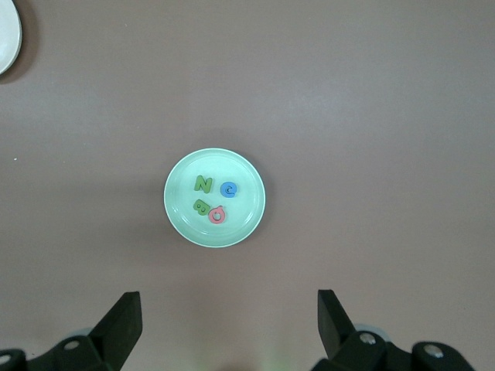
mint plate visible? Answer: Yes.
